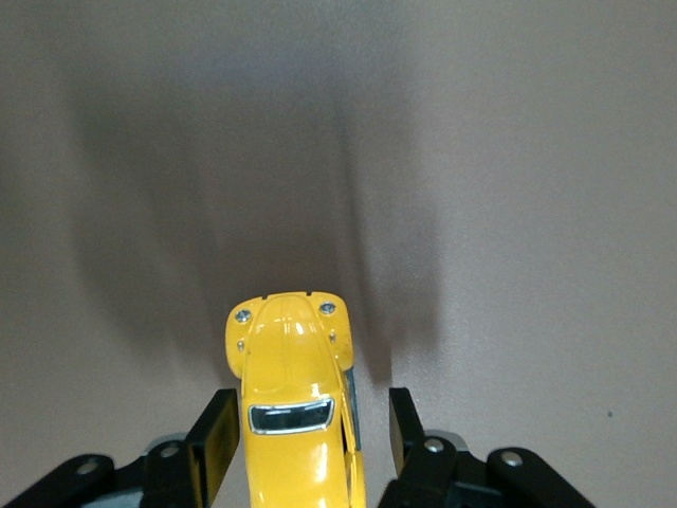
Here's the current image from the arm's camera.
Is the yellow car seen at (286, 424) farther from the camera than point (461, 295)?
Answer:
No
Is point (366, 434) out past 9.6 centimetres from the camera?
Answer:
Yes
